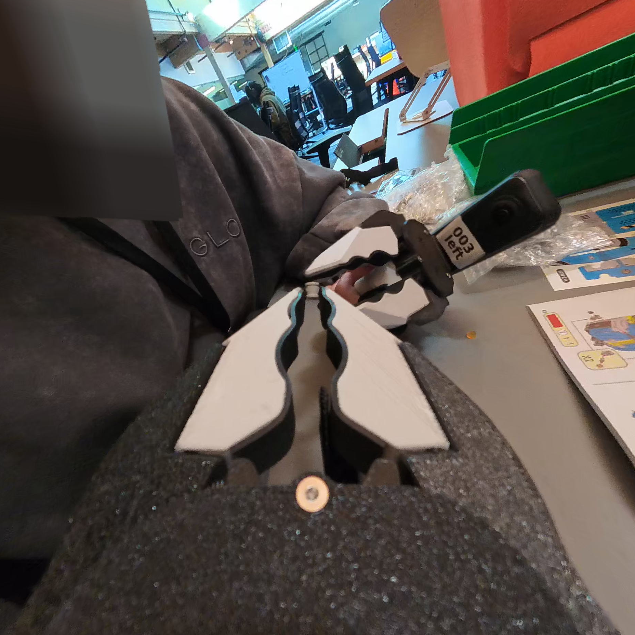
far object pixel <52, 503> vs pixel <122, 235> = pixel <122, 235>
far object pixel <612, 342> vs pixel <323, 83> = pixel <323, 83>
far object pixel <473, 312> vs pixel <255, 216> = pixel <255, 216>
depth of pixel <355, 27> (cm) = 445
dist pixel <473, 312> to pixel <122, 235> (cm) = 34
